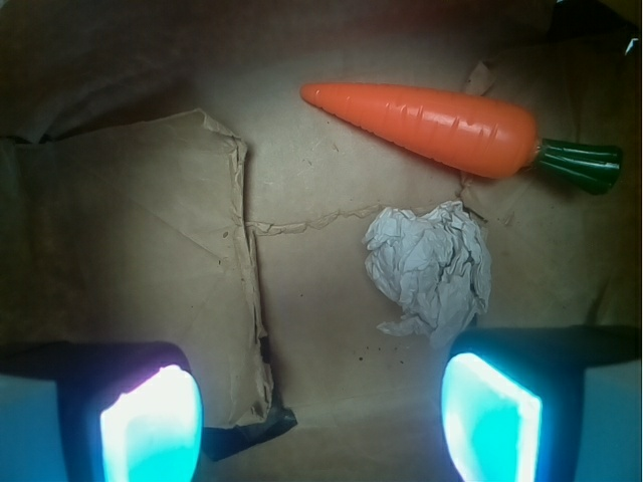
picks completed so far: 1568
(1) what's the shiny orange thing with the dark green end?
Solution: A plastic toy carrot
(2) Camera distance of the orange carrot at (427, 126)?
Solution: ~12.9 cm
(3) How far is the spot at pixel (312, 113) from me, looking through this camera?
Solution: ~15.4 cm
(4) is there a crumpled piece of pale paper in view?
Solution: Yes, there's a crumpled piece of pale paper in view.
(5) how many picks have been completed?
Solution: 1568 picks have been completed so far.
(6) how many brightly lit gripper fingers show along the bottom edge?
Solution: Two brightly lit gripper fingers show along the bottom edge.
